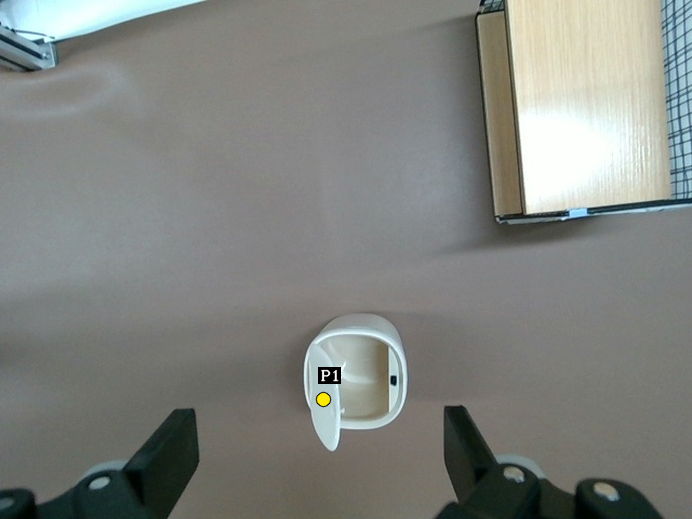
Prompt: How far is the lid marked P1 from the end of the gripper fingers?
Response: 40.5 centimetres

